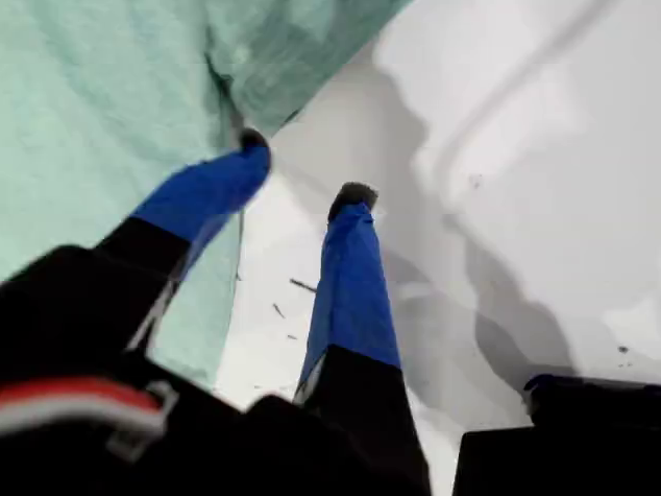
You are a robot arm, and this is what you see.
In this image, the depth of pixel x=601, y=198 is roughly 8 inches.
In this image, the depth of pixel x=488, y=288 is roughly 10 inches.
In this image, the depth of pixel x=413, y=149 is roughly 9 inches.
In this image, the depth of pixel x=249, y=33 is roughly 8 inches.
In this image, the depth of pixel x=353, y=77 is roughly 9 inches.
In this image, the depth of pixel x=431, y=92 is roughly 8 inches.
